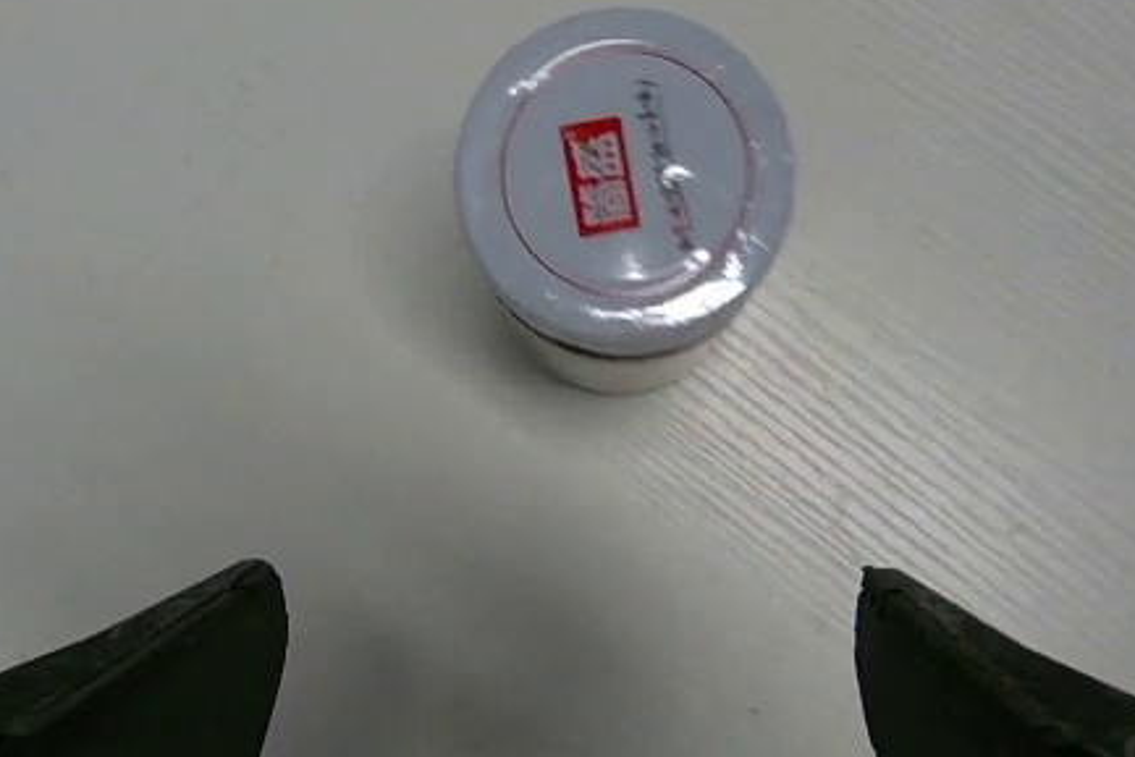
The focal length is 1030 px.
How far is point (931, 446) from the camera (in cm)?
27.6
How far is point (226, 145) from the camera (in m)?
0.280
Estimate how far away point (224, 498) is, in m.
0.278
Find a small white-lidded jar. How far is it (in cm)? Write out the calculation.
Pixel: (625, 174)
Edges: (533, 35), (720, 329)
Size in pixels = sqrt((720 - 533)**2 + (329 - 35)**2) = 348 px
Actual size ~ 6.2 cm
Distance = focal length * actual size / size in pixels = 1030 * 6.2 / 348 = 18.4 cm
